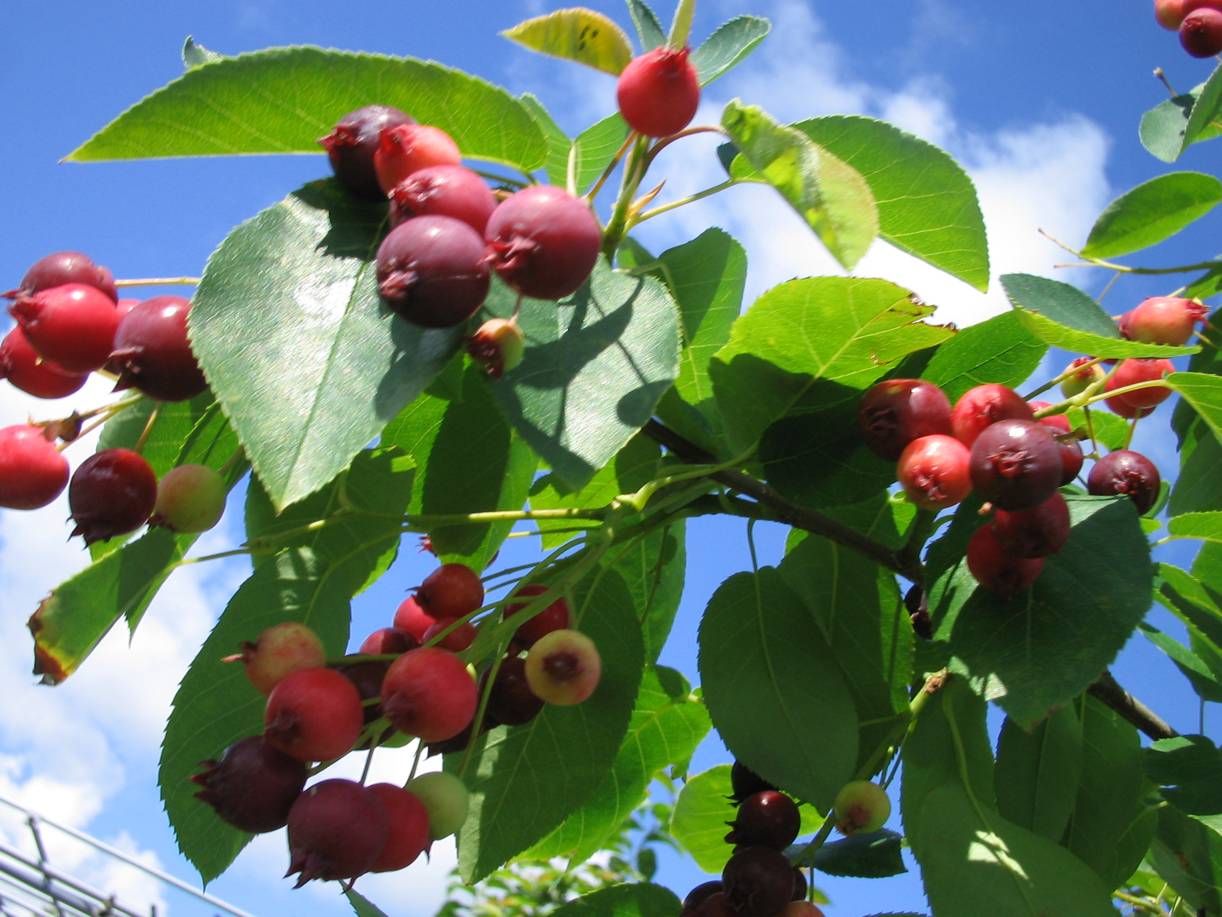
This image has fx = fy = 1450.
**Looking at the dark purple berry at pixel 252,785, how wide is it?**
roughly 1.0 cm

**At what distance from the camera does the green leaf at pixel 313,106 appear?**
roughly 14.1 cm

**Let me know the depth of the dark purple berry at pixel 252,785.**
roughly 12.9 cm

